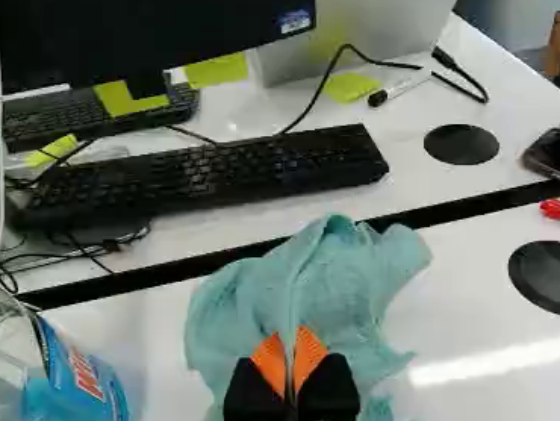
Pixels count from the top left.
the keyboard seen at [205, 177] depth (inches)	17.9
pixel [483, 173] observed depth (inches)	17.4
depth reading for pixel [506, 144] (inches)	18.7
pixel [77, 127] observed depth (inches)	24.0
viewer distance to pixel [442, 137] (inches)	19.8
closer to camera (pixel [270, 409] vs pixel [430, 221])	pixel [270, 409]
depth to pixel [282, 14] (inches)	16.7
